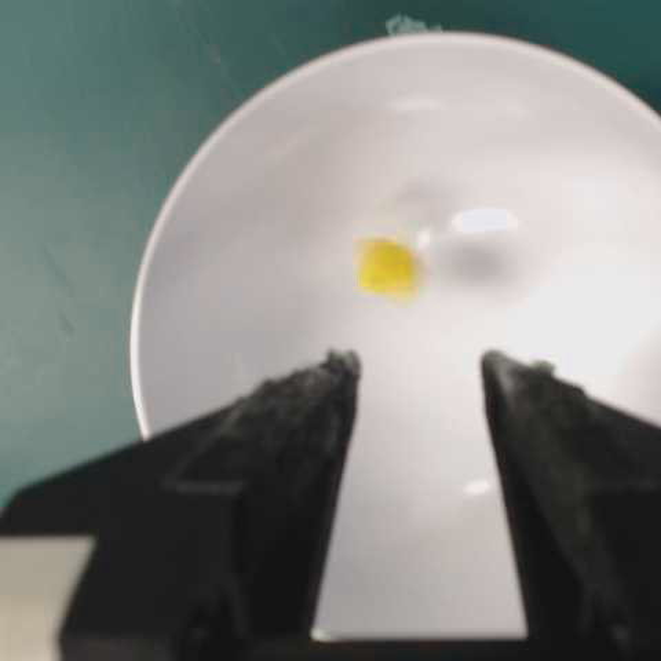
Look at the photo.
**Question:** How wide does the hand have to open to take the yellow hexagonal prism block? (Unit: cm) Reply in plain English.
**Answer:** About 1.8 centimetres across.

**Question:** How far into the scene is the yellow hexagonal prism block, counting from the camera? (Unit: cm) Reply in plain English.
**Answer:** Depth: 26.6 centimetres.

